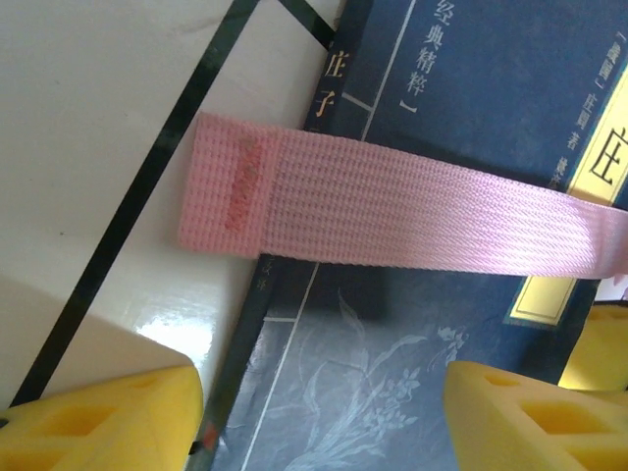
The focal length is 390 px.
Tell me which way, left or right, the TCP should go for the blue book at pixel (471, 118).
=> Right.
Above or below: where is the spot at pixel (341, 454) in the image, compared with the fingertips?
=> Below.
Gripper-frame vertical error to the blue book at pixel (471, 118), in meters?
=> 0.06 meters up.
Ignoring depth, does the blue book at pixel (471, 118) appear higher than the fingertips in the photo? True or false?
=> True.
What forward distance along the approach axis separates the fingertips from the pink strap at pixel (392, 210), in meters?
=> 0.01 meters.
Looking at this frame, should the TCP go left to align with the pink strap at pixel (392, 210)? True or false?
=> False.
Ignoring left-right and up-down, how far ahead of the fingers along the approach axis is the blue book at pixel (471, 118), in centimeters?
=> 3 centimeters.
